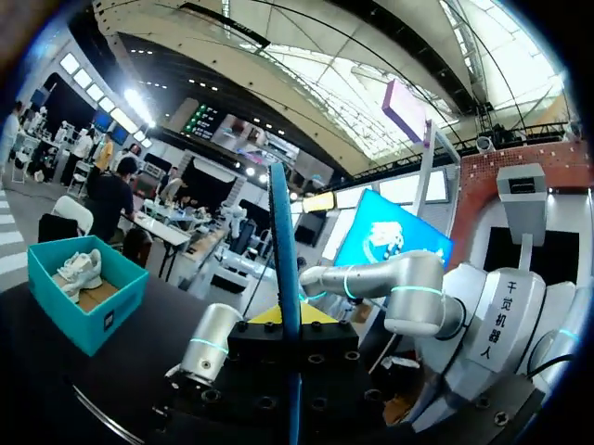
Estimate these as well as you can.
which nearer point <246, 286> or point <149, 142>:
Point <246, 286>.
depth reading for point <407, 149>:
4.1 metres.
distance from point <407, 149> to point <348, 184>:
2.2 metres.
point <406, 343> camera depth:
1.5 metres.
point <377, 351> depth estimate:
1.6 metres.
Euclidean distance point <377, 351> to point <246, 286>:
2.3 metres.
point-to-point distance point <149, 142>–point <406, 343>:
7.6 metres.
